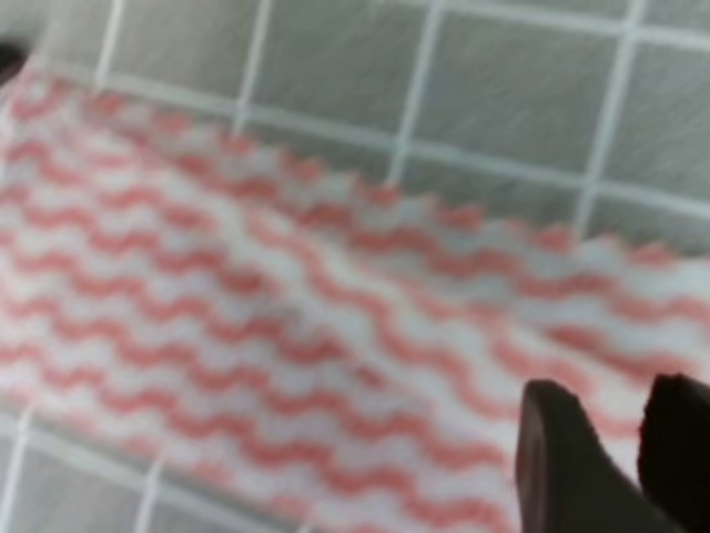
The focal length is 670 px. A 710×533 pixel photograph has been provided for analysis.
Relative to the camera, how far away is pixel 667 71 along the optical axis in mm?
164

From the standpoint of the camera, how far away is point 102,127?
8.05 inches

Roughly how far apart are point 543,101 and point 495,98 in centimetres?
1.2

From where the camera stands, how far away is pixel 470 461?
0.176 metres

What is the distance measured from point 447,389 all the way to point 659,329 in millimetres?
53

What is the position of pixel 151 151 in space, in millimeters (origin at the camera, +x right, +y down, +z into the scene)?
(-56, -39, 200)

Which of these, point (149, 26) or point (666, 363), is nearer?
point (666, 363)

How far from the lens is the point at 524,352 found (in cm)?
17.1

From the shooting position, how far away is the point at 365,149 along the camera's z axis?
0.184 metres

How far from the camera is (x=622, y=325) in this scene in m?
0.166

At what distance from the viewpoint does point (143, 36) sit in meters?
0.203

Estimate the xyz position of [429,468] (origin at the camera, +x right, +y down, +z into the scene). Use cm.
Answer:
(2.3, 4.8, 17.9)

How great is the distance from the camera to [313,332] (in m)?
0.186

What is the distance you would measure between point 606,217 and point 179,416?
12.8cm

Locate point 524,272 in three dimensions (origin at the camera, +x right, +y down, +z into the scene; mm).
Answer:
(46, -3, 172)

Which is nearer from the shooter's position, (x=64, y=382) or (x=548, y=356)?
(x=548, y=356)

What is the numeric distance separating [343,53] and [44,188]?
0.100 meters

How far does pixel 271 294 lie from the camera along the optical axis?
0.619 ft

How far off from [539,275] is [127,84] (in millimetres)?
132

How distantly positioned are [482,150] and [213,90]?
79 mm
